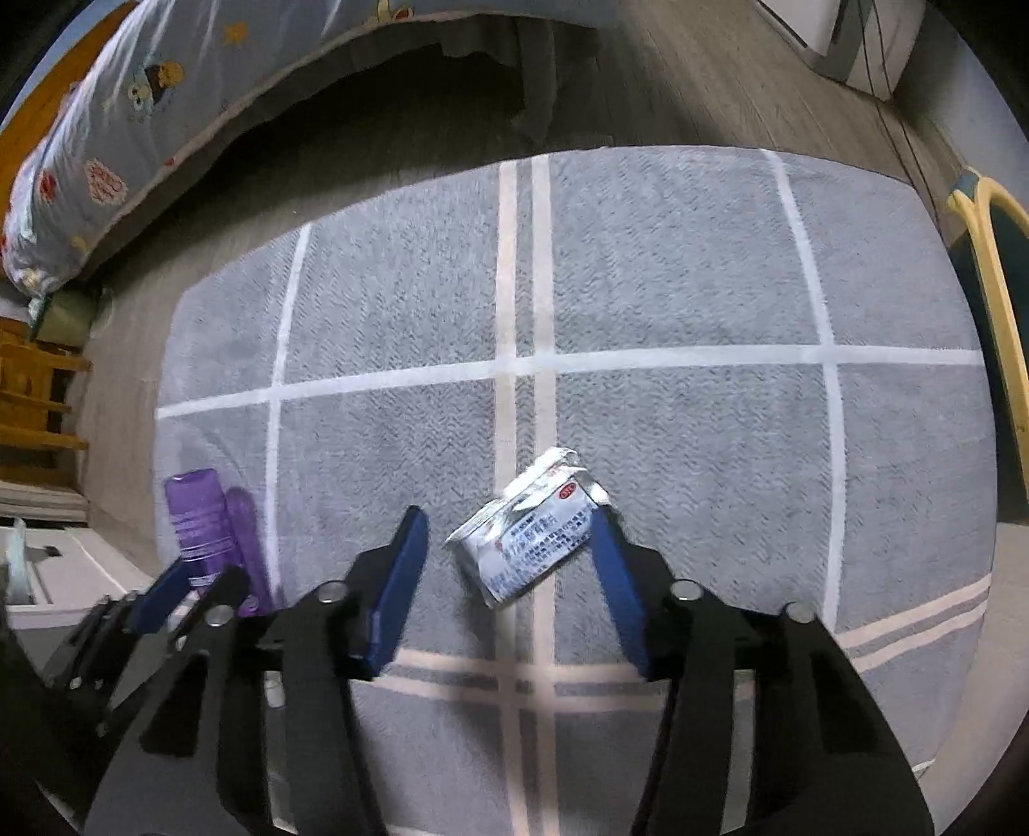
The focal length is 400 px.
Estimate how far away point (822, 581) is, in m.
0.107
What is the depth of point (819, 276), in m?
0.121
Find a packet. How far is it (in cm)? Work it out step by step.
Location: (523, 532)
Edges: (472, 578), (589, 474)
Span in pixels = √((589 - 472)² + (578 - 474)²) = 157 px
Actual span ≈ 5.6 cm
Depth = focal length · actual span / span in pixels = 400 · 5.6 / 157 = 14.3 cm
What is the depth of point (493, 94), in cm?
46.0
